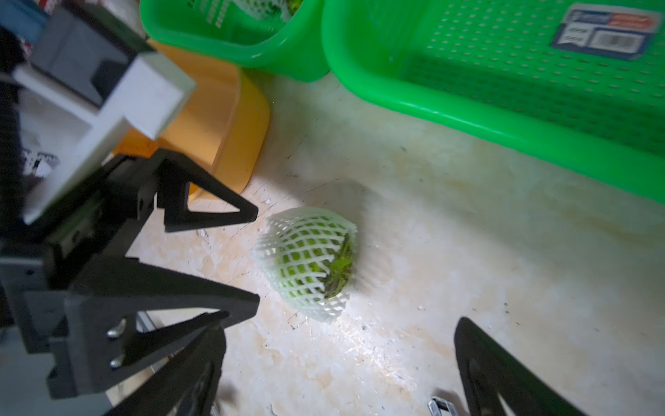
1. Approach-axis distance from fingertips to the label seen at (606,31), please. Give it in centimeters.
15.0 centimeters
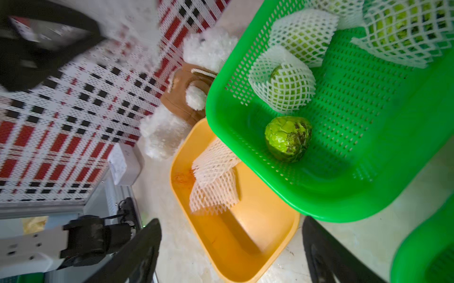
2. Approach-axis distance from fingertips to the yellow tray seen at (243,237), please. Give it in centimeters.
11.8 centimeters
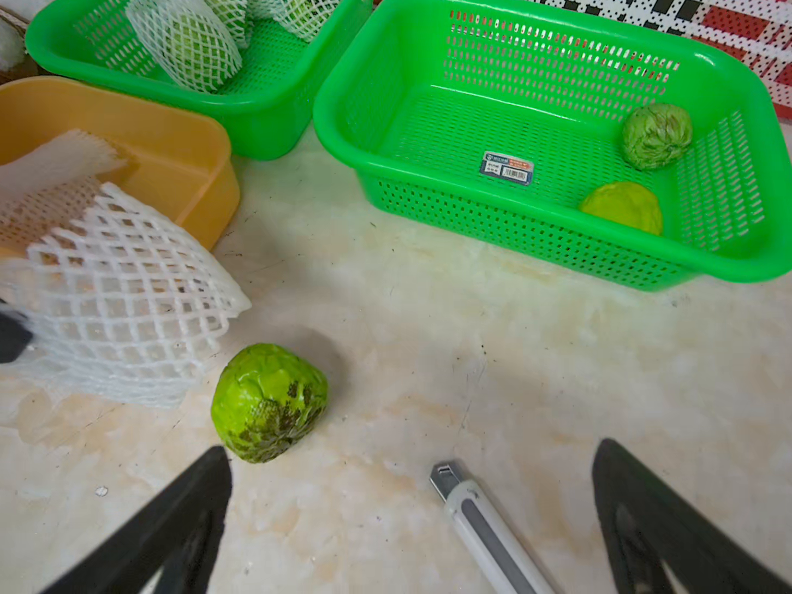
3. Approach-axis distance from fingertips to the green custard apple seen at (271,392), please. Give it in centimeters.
10.1 centimeters
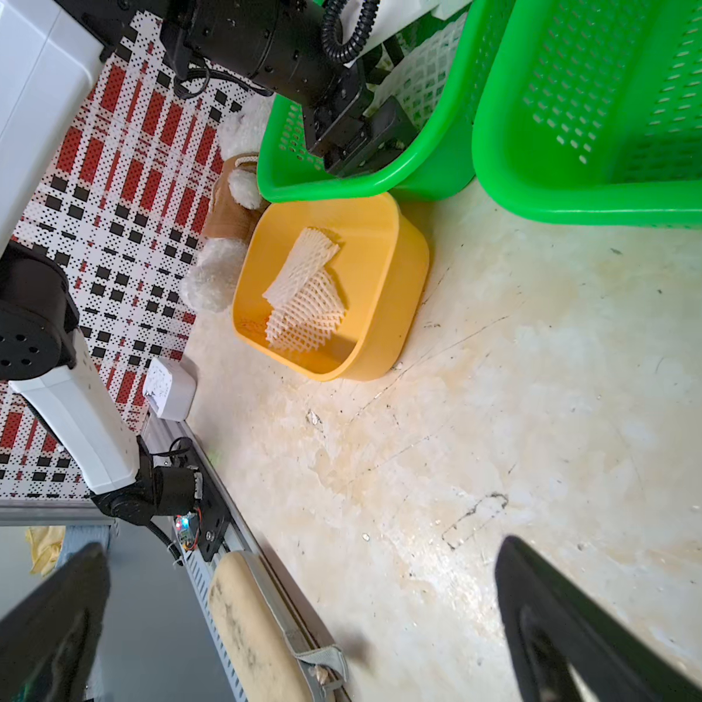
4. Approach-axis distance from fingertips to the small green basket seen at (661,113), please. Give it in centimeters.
21.5 centimeters
